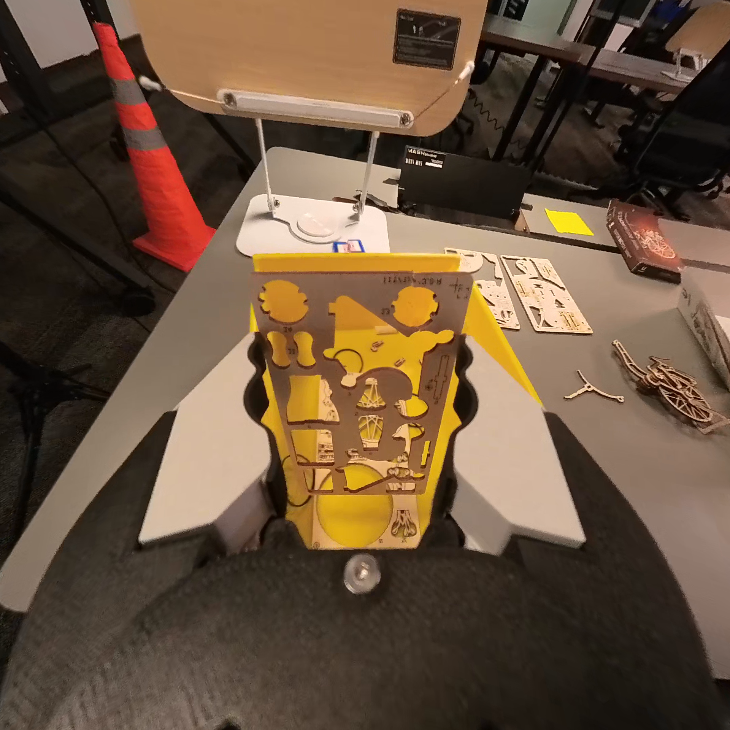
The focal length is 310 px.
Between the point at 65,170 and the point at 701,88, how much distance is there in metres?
3.208

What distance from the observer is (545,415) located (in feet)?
0.288

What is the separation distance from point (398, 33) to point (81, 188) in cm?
201.1

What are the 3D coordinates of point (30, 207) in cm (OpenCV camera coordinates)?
(-96.5, -45.6, 88.5)

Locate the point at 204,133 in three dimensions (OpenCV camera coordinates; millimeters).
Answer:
(-1084, -1561, 2067)

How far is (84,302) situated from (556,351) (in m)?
1.544

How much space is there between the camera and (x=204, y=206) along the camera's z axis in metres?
1.612

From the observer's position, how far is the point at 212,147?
6.466 ft

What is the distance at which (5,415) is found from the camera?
904 millimetres

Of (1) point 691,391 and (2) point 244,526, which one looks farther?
(1) point 691,391

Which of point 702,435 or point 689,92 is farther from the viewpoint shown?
point 689,92

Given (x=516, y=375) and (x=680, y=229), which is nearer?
(x=516, y=375)

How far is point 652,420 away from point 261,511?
473 millimetres

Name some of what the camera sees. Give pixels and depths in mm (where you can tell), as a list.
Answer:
- black box [462,185]: 610 mm
- thin wooden parts sheet [355,300]: 123 mm
- yellow bin [497,355]
- partly built wooden bicycle model [671,391]: 375 mm

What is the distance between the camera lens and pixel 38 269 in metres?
1.225

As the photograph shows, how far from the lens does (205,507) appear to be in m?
0.064

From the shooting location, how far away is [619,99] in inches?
71.30

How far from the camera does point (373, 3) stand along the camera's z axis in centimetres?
30.4
